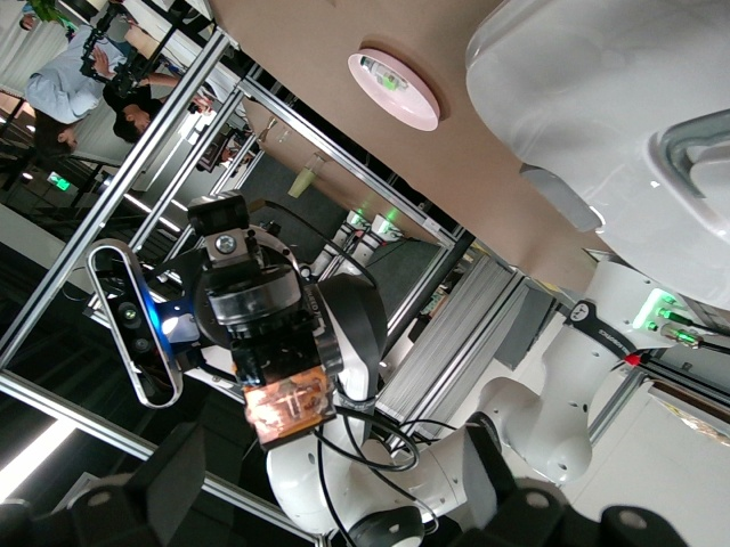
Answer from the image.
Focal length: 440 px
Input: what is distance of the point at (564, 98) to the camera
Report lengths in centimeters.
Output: approx. 20.0 centimeters
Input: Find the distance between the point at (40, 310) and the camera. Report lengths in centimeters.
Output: approx. 123.7 centimeters
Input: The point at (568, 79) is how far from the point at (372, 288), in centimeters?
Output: approx. 23.1 centimeters
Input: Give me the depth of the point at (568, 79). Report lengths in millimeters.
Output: approx. 187 millimeters
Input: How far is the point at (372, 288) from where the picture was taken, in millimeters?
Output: approx. 381 millimeters
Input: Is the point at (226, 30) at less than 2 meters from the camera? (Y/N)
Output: Y
